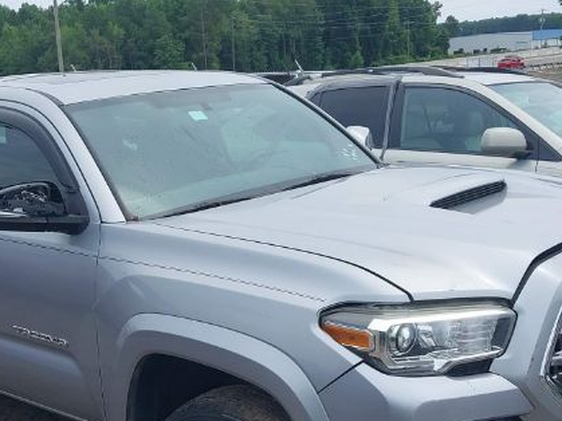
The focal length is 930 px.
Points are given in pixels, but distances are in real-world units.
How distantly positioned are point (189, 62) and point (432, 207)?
245 feet

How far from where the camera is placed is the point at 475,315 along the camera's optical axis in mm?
2750

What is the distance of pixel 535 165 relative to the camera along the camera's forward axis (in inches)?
251

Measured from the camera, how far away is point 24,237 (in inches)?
150

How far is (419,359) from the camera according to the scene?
2701 mm

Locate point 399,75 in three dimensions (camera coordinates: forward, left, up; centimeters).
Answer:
(733, -90, 103)

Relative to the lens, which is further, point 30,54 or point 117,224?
point 30,54

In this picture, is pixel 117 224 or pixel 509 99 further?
pixel 509 99

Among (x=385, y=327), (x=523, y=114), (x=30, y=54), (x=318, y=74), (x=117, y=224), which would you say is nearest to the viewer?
(x=385, y=327)

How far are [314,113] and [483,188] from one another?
1.38 metres

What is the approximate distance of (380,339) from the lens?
2.69 m

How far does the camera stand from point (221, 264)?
10.2 ft

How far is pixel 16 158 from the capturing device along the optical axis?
4052mm

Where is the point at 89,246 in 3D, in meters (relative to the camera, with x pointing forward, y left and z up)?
(3.53, 0.74, -0.14)

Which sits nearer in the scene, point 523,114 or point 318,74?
point 523,114

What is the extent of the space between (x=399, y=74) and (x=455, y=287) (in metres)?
4.77

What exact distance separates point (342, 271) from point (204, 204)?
103 cm

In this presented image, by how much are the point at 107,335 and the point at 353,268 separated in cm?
107

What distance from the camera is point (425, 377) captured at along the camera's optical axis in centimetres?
268

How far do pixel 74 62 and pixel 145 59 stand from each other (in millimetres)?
10320

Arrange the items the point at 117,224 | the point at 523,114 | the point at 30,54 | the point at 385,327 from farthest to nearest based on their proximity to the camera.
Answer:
the point at 30,54 → the point at 523,114 → the point at 117,224 → the point at 385,327

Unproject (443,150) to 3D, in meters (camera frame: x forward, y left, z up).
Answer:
(6.84, -1.16, 0.42)

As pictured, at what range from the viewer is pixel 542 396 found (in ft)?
9.04
